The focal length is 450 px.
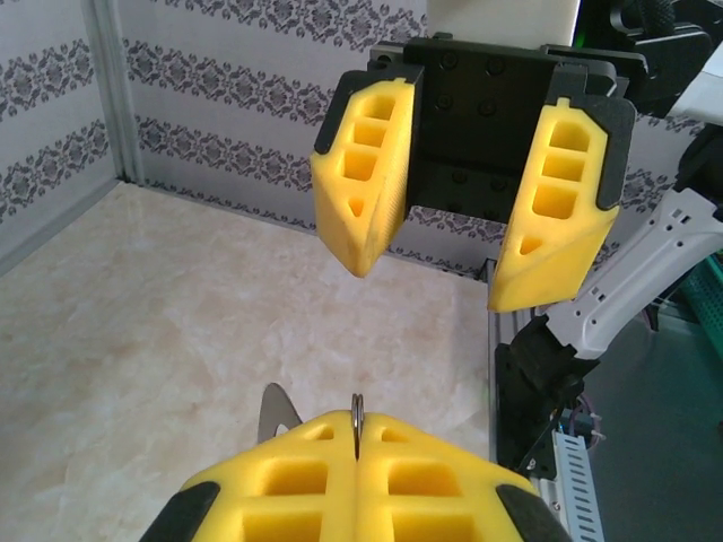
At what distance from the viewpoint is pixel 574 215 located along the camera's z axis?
11.7 cm

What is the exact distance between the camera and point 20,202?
676 millimetres

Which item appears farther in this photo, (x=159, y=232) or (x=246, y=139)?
(x=246, y=139)

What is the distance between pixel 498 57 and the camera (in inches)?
5.85

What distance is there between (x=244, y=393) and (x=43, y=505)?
0.724ft

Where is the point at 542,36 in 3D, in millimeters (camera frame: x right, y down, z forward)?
(69, -87, 161)

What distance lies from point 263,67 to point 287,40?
6.2 centimetres

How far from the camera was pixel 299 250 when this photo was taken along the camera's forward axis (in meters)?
0.776

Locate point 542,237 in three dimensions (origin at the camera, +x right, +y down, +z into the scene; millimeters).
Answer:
(49, -10, 115)

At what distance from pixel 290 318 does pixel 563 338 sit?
0.364 m

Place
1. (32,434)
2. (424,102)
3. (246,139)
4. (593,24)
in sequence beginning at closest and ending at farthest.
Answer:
1. (424,102)
2. (593,24)
3. (32,434)
4. (246,139)

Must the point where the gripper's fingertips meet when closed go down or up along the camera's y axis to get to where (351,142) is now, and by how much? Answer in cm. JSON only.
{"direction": "up", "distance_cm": 7.6}

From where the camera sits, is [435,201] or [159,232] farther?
[159,232]

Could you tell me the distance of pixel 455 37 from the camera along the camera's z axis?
170mm

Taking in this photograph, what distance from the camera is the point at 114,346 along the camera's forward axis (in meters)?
0.569

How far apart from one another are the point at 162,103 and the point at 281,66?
0.249 meters

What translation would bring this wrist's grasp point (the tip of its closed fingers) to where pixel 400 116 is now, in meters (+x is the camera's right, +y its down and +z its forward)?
(0.014, -0.084, 0.046)

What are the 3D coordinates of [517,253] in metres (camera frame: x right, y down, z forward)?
(0.042, -0.005, 0.115)

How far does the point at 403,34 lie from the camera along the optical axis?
640mm

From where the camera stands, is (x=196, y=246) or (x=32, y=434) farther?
(x=196, y=246)

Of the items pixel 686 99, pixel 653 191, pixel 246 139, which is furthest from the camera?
pixel 246 139

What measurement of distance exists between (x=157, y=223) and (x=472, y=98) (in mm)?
719

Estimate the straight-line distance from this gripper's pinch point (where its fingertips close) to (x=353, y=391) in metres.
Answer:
0.501

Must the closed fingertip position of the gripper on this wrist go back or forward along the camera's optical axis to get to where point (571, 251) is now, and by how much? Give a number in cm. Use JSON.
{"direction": "forward", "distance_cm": 2.2}

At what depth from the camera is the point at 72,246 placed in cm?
69.0

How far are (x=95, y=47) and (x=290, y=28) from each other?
13.27 inches

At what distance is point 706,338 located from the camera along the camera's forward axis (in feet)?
2.542
